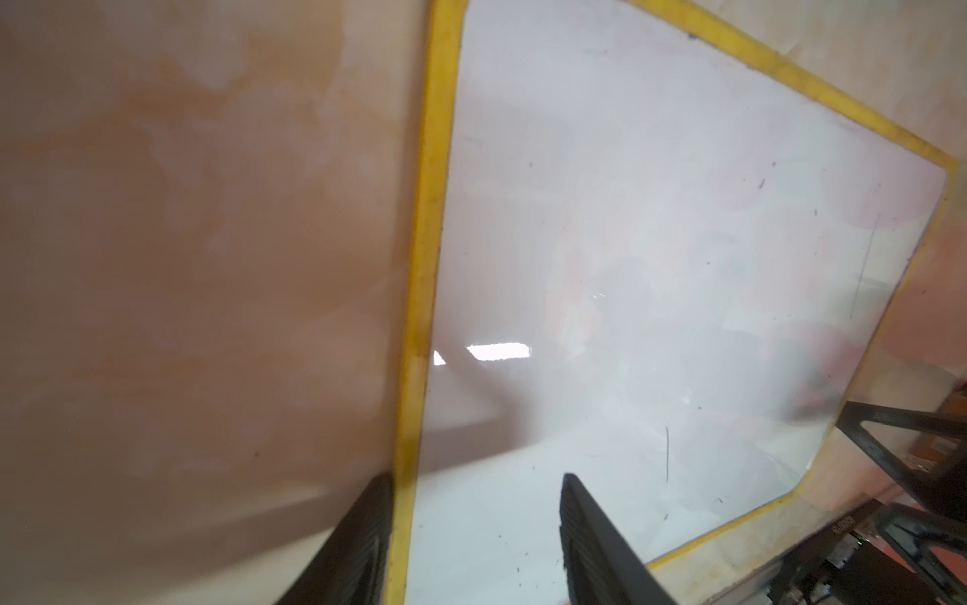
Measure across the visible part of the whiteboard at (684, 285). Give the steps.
True span ≈ 20.6 cm
Edge pixels: (657, 555), (709, 45)
Span in the image = sqrt((709 - 657)^2 + (555 - 45)^2) = 513 px
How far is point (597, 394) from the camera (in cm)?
11.4
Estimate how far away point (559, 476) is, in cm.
12.1
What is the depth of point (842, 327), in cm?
17.9
